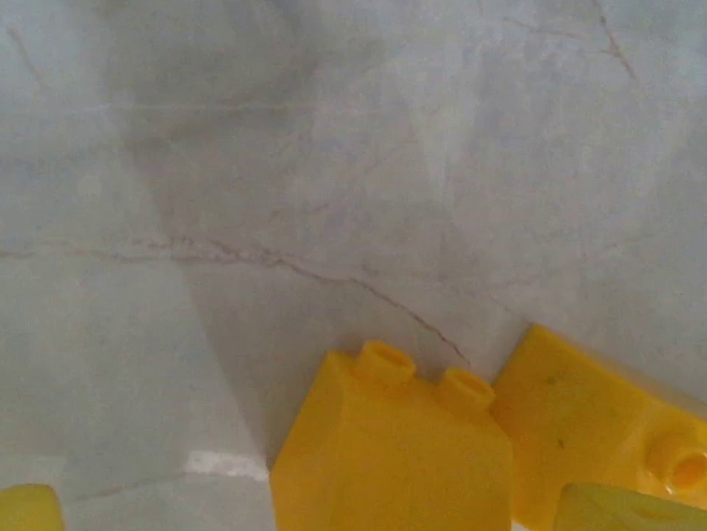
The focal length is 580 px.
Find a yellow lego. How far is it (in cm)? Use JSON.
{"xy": [389, 478], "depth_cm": 8.6}
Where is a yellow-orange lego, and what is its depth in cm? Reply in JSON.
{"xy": [585, 419], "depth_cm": 9.7}
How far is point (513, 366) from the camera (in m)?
0.107
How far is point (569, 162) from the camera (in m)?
0.096
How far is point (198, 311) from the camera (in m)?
0.096
